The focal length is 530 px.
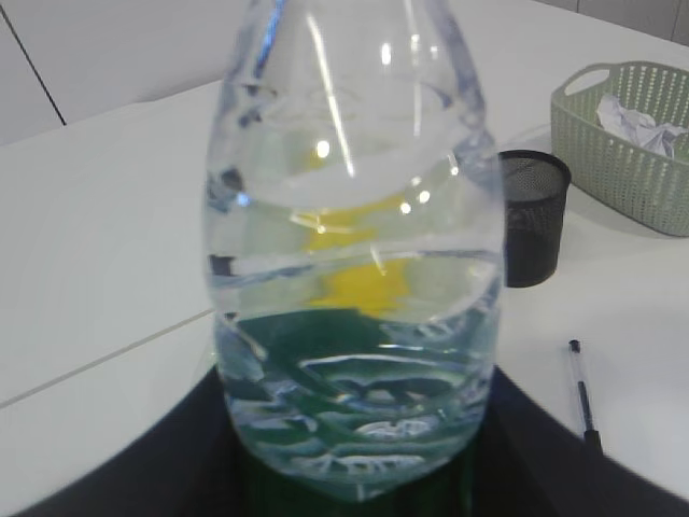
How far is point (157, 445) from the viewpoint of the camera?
7.9cm

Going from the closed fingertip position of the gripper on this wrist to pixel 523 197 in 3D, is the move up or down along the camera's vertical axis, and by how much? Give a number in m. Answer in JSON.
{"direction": "up", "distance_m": 0.072}

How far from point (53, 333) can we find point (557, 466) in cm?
58.3

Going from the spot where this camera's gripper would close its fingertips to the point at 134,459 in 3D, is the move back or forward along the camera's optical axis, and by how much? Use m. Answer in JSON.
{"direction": "back", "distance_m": 0.045}

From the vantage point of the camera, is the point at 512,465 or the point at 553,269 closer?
the point at 512,465

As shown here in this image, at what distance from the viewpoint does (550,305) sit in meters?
0.48

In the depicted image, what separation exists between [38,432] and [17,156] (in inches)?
22.58

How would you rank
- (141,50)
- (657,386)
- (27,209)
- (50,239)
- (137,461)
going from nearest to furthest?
(137,461), (657,386), (50,239), (27,209), (141,50)

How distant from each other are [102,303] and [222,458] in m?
0.54

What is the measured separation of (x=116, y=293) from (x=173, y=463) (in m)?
0.56

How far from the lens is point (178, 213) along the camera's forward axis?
67.8 centimetres

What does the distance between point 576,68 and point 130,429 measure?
30.25 inches

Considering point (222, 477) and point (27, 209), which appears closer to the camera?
point (222, 477)

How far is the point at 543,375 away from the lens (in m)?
0.43

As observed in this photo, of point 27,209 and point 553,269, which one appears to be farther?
point 27,209

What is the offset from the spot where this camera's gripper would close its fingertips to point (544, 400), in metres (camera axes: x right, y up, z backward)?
(0.151, -0.091, -0.292)

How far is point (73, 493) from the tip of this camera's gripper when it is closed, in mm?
65

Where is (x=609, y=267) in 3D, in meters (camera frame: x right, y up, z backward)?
(0.249, -0.025, -0.503)

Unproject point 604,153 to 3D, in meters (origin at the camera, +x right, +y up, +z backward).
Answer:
(0.256, 0.086, -0.527)

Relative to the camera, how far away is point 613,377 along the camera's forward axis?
418 millimetres

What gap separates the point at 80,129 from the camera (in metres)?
0.91

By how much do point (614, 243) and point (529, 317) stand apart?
13.1 cm

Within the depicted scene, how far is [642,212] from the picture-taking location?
528 mm

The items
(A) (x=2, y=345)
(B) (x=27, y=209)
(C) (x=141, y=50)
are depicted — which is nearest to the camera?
(A) (x=2, y=345)

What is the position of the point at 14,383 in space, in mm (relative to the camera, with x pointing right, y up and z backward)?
(-313, -136, -506)

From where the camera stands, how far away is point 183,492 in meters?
0.07

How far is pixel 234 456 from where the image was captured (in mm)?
96
